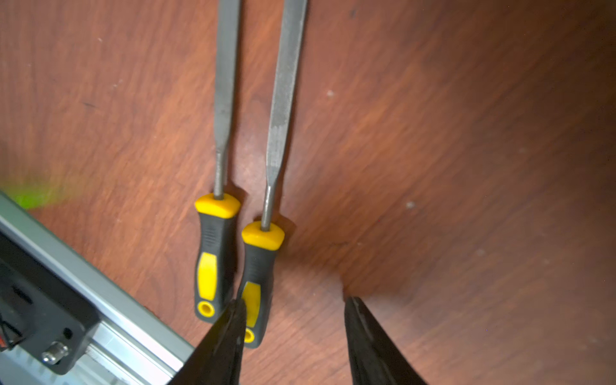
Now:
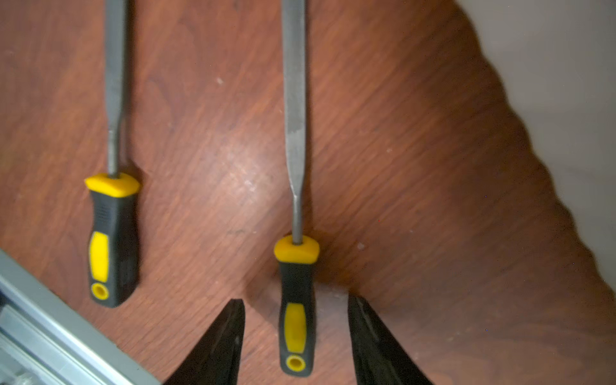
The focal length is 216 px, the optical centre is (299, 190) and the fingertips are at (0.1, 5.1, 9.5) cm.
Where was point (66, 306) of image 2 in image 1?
[159, 321]
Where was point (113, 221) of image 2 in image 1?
[219, 241]
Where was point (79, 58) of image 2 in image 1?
[182, 83]
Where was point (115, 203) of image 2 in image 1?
[221, 224]
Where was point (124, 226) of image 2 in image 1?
[228, 245]
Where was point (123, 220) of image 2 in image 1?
[227, 239]
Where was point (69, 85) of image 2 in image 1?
[171, 112]
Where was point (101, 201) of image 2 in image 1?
[210, 223]
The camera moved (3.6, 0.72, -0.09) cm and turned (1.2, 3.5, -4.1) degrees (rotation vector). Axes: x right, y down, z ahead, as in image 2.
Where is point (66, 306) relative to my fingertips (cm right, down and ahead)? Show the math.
In image 1: (159, 321)
Lens distortion: small
With the camera's turn undone = (159, 321) rotated by (-1.2, -3.5, 4.1) degrees = (128, 322)
Shift in x = 128 − 66 = 62 px
Pixels from centre = 128 − 299 = -171 px
Depth = (focal length × move right − pixels from centre × move ahead) ÷ shift = (216 × 3.6 − (-171) × (-0.09)) ÷ 62 = (777.6 − 15.39) ÷ 62 = 762.21 ÷ 62 = 12.3 cm
Right of the camera ≈ -13.3 cm
Down from the camera ≈ 6.2 cm
From the fingertips = (right, down, depth) − fingertips = (-13.3, 6.2, 12.3) − (0.1, 5.1, 9.5) = (-13.4, 1.1, 2.8) cm
Between the fingers? no
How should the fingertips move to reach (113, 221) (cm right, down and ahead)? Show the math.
In image 1: (219, 241)
Lens distortion: small
With the camera's turn undone = (219, 241) rotated by (-1.2, -3.5, 4.1) degrees = (199, 241)
Shift in x = 199 − 113 = 86 px
Pixels from centre = 199 − 299 = -100 px
Depth = (focal length × move right − pixels from centre × move ahead) ÷ shift = (216 × 3.6 − (-100) × (-0.09)) ÷ 86 = (777.6 − 9) ÷ 86 = 768.6 ÷ 86 = 8.9 cm
Right of the camera = (x − centre x) × depth ÷ focal length = (113 − 299) × 8.9 ÷ 216 = -7.7 cm
Down from the camera = (y − centre y) × depth ÷ focal length = (221 − 190) × 8.9 ÷ 216 = 1.3 cm
From the fingertips = (right, down, depth) − fingertips = (-7.7, 1.3, 8.9) − (0.1, 5.1, 9.5) = (-7.8, -3.8, -0.6) cm
Between the fingers? no
